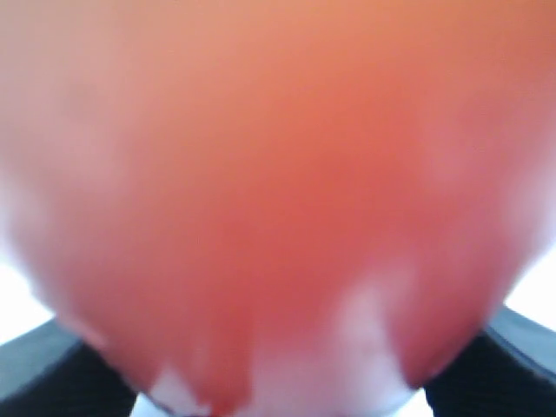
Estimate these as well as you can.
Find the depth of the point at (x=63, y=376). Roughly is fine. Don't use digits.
seven centimetres
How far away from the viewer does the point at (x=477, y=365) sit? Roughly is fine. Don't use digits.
eight centimetres
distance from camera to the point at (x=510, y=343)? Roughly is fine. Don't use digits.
seven centimetres
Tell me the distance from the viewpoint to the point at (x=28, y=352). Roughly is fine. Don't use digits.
seven centimetres
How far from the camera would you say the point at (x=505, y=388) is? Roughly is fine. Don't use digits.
seven centimetres
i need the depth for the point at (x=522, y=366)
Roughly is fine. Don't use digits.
seven centimetres
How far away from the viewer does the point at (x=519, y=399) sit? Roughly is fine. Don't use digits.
seven centimetres
